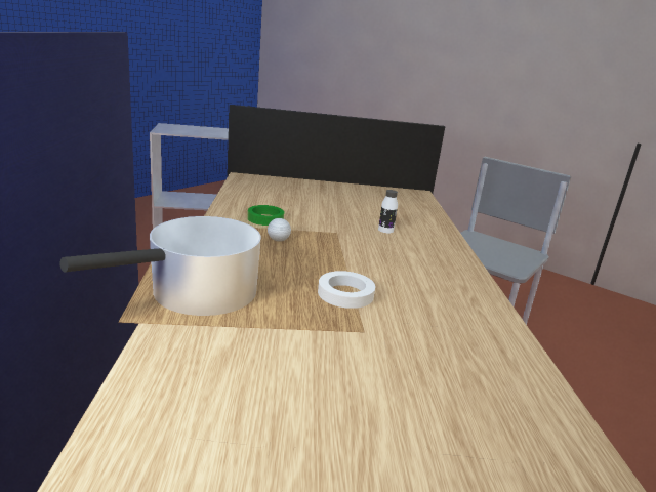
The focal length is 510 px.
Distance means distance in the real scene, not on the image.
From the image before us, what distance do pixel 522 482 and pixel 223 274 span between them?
0.547 metres

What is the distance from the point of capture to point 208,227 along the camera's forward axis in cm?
104.8

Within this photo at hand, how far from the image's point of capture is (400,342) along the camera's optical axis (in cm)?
89.4

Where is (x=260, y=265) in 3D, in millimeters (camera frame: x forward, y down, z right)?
(1120, 44, -146)

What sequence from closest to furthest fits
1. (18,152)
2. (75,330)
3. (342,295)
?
(342,295)
(18,152)
(75,330)

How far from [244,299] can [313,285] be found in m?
0.169

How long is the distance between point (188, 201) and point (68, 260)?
151.1cm

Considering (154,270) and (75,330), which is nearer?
(154,270)

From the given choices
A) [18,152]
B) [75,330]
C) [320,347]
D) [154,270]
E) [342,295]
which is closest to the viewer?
[320,347]

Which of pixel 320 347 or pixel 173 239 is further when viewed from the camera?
pixel 173 239

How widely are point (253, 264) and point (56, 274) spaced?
649 mm

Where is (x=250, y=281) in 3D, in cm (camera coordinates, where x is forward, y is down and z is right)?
(94.6, 6.5, -14.2)

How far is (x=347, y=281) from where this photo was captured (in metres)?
1.071

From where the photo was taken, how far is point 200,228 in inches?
41.10

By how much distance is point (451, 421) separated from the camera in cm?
72.0

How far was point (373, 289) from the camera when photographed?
101.7 cm

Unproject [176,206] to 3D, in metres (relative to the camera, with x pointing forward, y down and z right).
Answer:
(2.143, -0.164, -0.630)

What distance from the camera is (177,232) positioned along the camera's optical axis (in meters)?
1.020

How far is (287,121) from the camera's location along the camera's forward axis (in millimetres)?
1735

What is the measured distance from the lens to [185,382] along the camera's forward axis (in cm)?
73.9

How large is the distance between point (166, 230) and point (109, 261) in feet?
0.701

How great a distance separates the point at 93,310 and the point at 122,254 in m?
0.853

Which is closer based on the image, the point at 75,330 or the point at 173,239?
the point at 173,239
